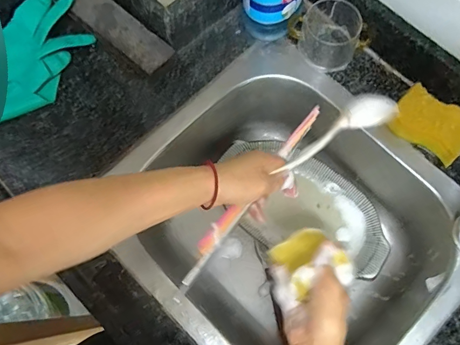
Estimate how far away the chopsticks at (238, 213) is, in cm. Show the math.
Edge pixels: (317, 105), (180, 285)
Real size ~ 27.5 cm
Size in pixels = sqrt((317 - 180)**2 + (285 - 105)**2) = 226 px
Focal length ~ 380 px
Distance from the camera = focal length * real size / size in pixels = 380 * 27.5 / 226 = 46.2 cm
